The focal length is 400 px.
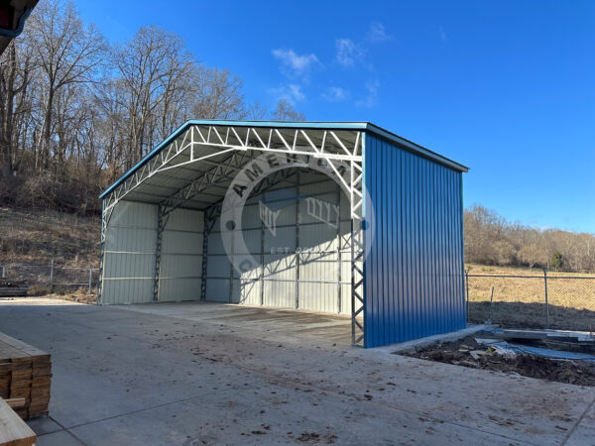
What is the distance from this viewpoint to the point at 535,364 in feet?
25.6

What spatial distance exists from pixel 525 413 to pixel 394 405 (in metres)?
1.58

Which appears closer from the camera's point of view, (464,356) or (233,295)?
(464,356)

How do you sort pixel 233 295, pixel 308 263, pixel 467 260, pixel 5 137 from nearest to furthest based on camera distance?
pixel 308 263, pixel 233 295, pixel 5 137, pixel 467 260

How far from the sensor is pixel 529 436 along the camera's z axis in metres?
4.18

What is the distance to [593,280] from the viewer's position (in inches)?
1005

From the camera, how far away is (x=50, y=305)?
1714 cm

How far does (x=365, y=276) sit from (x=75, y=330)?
792 cm

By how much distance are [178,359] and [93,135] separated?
3336 centimetres

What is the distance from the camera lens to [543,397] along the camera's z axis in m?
5.61

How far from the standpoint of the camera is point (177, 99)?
1304 inches

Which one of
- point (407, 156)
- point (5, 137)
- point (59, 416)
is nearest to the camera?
point (59, 416)

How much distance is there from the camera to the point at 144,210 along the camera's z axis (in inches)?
786

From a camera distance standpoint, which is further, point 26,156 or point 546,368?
point 26,156

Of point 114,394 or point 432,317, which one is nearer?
point 114,394

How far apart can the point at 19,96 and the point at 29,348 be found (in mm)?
34666

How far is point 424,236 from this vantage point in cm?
1131

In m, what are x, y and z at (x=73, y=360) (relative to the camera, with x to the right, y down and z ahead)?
(-4.14, 2.54, 7.32)

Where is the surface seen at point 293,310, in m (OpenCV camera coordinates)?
(-0.19, 3.82, 17.20)

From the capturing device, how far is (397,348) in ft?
30.0

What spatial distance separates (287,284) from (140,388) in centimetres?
1275

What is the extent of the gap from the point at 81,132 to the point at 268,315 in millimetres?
28551

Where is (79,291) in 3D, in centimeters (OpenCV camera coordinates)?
(-1254, 397, 2280)
